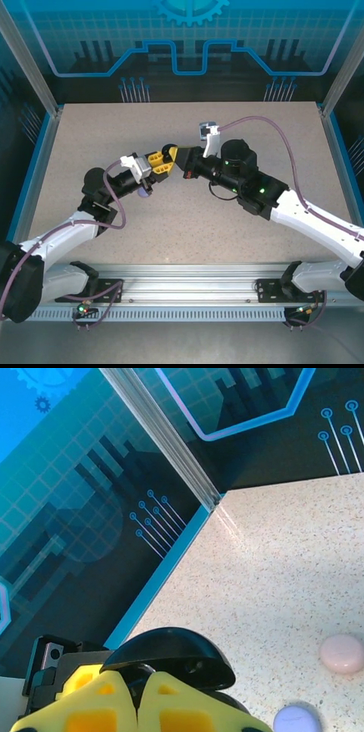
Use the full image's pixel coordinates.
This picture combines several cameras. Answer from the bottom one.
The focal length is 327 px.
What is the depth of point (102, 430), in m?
0.706
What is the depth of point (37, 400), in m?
0.630
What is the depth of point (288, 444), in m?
0.613
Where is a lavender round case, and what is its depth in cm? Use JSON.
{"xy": [297, 728], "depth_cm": 36.0}
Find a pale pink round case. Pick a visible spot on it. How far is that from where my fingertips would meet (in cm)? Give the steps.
Where the fingertips would meet: at (138, 692), depth ≈ 9.3 cm
Pale pink round case: at (343, 653), depth ≈ 37.6 cm
Forward = object depth - fingertip depth = 37.6 - 9.3 = 28.3 cm
Right of the fingertips ≈ 24.3 cm
Down from the fingertips ≈ 6.1 cm
Distance = sqrt(forward^2 + right^2 + down^2) = sqrt(28.3^2 + 24.3^2 + 6.1^2) = 37.8 cm
